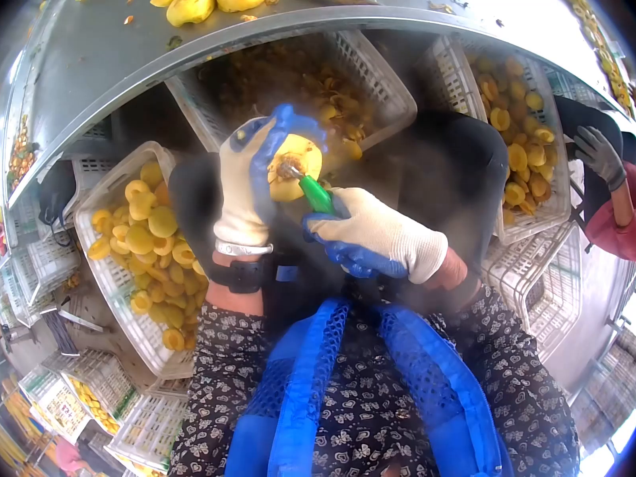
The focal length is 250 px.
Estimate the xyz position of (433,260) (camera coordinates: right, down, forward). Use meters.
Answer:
(0.102, 0.019, 0.198)

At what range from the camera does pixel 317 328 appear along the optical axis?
0.21 m

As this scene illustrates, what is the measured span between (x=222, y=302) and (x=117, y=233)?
0.40 m

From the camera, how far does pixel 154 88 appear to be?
590 mm

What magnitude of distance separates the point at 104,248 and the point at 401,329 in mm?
653

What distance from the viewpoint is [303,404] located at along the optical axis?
13.1cm

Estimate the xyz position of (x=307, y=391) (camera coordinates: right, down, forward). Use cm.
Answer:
(-0.6, 10.5, 14.4)

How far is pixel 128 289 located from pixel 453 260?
735mm

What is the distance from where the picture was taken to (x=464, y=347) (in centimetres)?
22.4

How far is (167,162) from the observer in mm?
384

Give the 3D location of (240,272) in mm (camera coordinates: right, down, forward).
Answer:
(-80, 35, 241)

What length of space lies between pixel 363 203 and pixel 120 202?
2.187ft

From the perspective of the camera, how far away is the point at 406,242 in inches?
7.94

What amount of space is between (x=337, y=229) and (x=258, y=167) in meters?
0.09

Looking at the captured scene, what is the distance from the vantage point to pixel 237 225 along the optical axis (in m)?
0.23

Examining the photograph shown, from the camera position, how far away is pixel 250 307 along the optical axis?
10.33 inches

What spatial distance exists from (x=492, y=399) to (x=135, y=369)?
1.35 m

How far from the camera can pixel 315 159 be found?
9.66 inches
